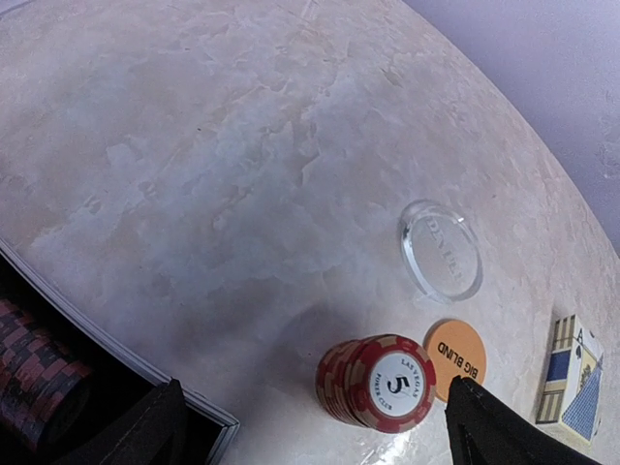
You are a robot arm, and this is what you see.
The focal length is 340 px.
### Range to pixel <444, 162>?
A. 0.242 metres
B. 0.112 metres
A. 0.242 metres

### Range to pixel <433, 385>?
A. 0.082 metres
B. 0.128 metres
B. 0.128 metres

### Range to pixel <135, 439>?
A. 0.031 metres
B. 0.063 metres
C. 0.128 metres
D. 0.015 metres
B. 0.063 metres

### Range to pixel <596, 117>?
A. 0.333 metres
B. 1.242 metres
C. 2.400 metres
D. 0.643 metres
A. 0.333 metres

### Range to pixel <601, 240>?
A. 0.132 metres
B. 0.321 metres
C. 0.206 metres
B. 0.321 metres

### Range to pixel <545, 408>?
A. 0.053 metres
B. 0.098 metres
C. 0.180 metres
C. 0.180 metres

### distance camera pixel <519, 47>
A. 0.249 metres
B. 0.359 metres
C. 0.518 metres
D. 0.746 metres
B. 0.359 metres

